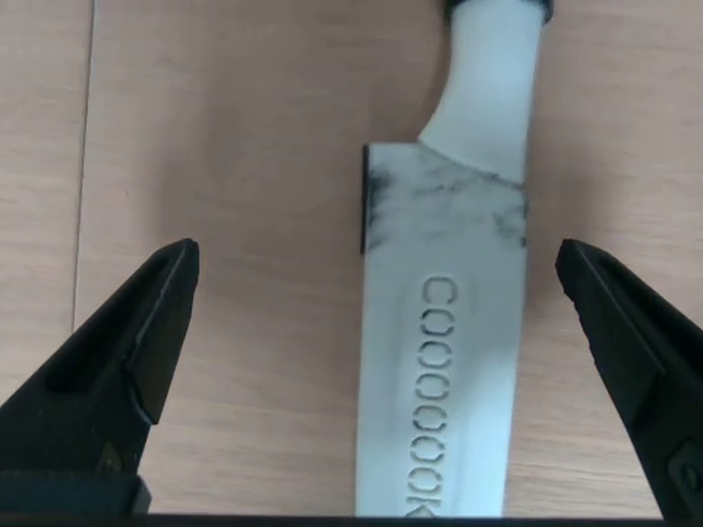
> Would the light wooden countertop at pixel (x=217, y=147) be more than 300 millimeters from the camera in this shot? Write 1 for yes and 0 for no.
0
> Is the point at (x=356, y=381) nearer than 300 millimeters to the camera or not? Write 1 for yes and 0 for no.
1
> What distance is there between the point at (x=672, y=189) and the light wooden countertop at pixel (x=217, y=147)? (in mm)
135
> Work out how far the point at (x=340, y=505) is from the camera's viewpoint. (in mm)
145
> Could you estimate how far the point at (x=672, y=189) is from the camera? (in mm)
138
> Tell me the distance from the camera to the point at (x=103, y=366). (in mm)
82
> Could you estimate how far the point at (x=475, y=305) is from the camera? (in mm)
129
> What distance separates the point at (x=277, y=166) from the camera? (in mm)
144
